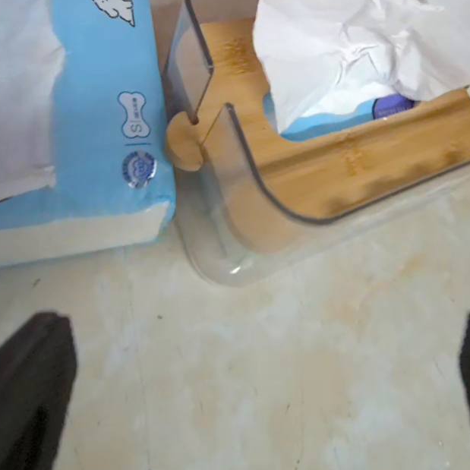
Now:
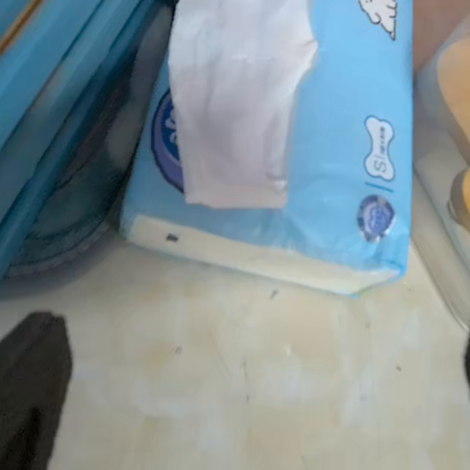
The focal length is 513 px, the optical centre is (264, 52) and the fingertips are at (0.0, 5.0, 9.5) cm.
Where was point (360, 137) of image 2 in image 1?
[116, 111]
